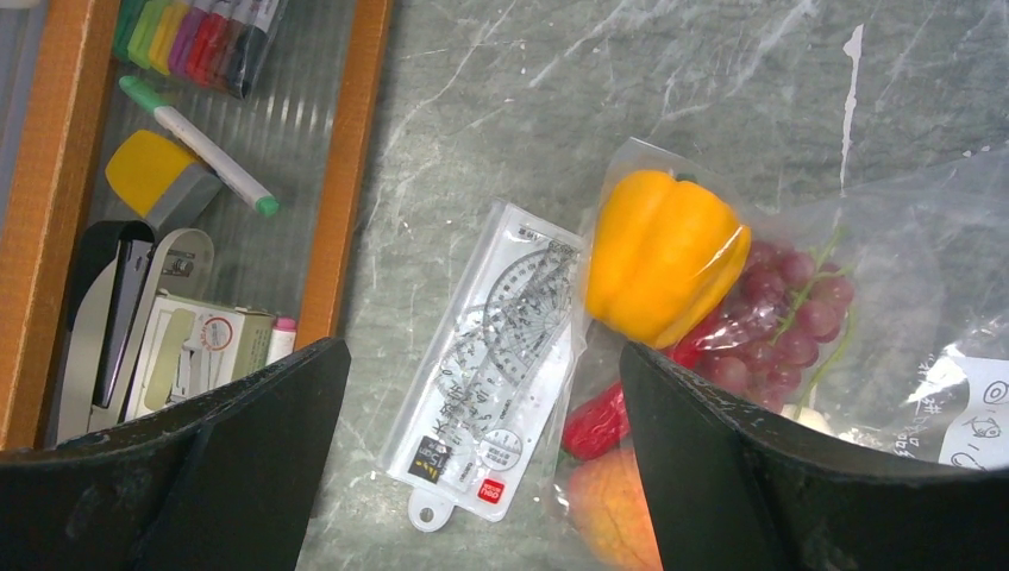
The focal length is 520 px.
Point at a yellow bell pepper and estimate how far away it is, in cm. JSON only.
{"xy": [670, 244], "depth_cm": 23.5}
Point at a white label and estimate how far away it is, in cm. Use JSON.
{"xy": [976, 443], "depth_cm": 20.3}
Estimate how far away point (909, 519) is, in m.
0.048
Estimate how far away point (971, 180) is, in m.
0.298
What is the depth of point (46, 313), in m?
0.161
